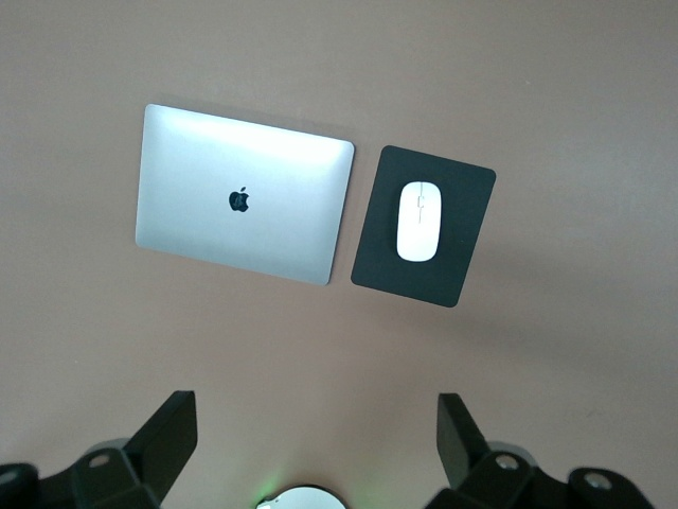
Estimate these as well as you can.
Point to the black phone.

not in frame

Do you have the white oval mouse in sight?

yes

